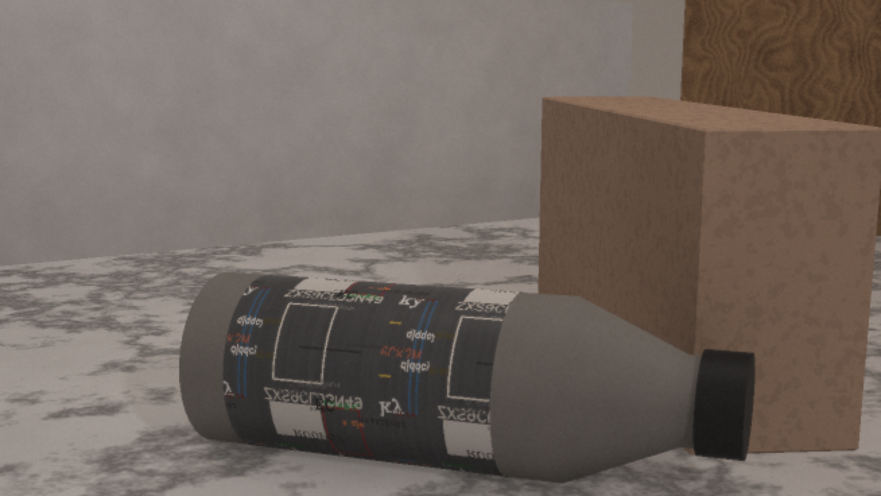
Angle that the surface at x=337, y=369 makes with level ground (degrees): 76
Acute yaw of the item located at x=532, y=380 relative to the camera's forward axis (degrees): 71
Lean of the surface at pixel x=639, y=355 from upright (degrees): 49
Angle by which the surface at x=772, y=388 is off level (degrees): 90
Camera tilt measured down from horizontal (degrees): 9
